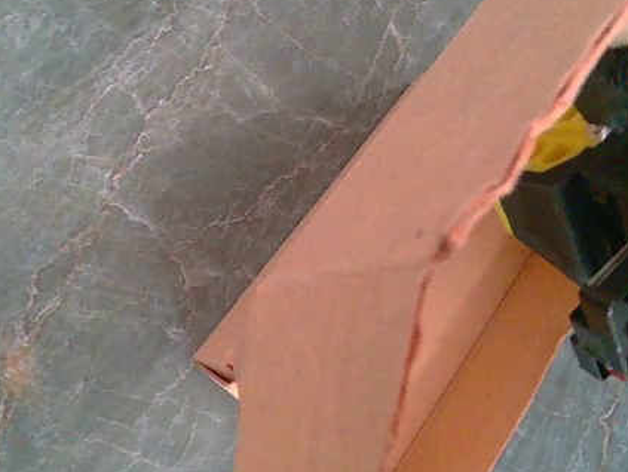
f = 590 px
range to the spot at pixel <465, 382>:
243 mm
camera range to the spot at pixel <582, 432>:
295 mm
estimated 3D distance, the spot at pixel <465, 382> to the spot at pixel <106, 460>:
144 mm
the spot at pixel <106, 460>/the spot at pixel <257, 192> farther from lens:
the spot at pixel <257, 192>
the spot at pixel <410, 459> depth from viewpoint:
231 mm
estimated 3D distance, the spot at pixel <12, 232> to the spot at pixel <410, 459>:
170 mm
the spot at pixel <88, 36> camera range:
195 mm
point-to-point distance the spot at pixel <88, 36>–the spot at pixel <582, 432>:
286 mm
